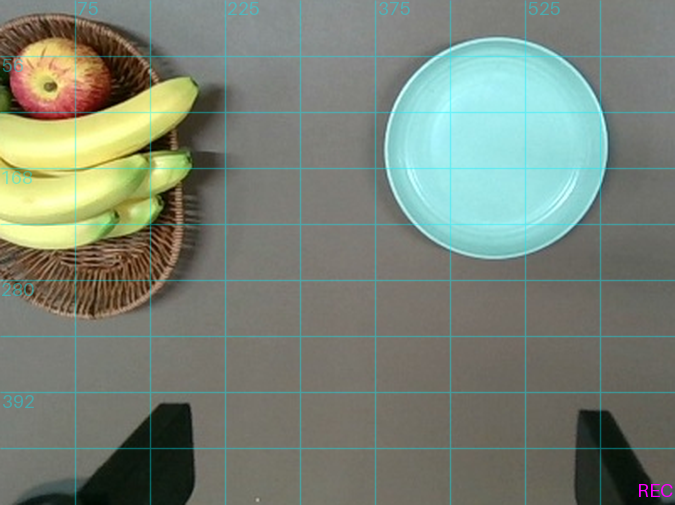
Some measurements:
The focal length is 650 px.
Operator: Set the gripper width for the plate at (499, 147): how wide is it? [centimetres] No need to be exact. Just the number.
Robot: 20
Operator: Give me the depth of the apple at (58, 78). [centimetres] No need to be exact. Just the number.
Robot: 53
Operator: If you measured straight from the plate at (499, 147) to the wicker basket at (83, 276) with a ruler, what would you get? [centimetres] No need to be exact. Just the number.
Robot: 42
